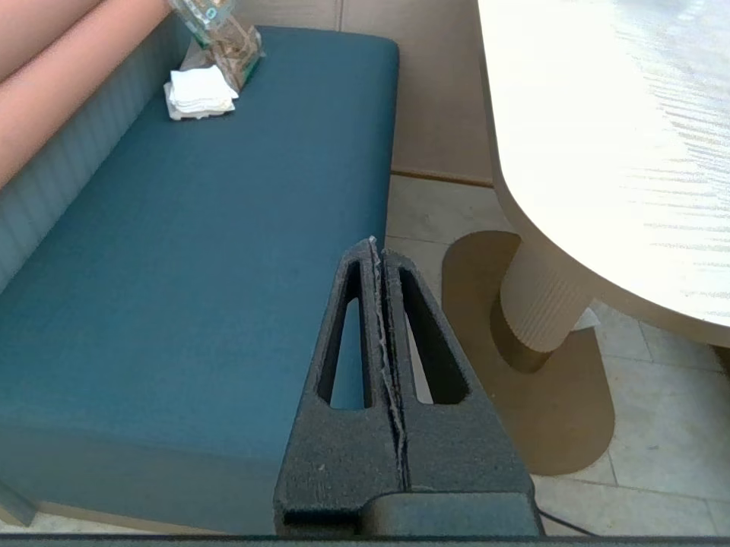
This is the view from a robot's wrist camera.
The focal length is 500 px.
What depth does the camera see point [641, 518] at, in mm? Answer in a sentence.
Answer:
Seen from the camera, point [641, 518] lies at a depth of 982 millimetres.
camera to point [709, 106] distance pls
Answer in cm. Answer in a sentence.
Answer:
From where the picture was taken, point [709, 106] is about 56.6 centimetres away.
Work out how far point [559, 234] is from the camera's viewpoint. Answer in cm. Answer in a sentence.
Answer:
Along the camera's viewing axis, point [559, 234] is 37.4 centimetres out.
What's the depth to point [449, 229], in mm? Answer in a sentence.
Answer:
Point [449, 229] is at a depth of 1527 millimetres.
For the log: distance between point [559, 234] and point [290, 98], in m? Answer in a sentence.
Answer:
Between point [559, 234] and point [290, 98], the distance is 0.810 metres.
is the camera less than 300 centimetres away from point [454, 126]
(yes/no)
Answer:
Yes.
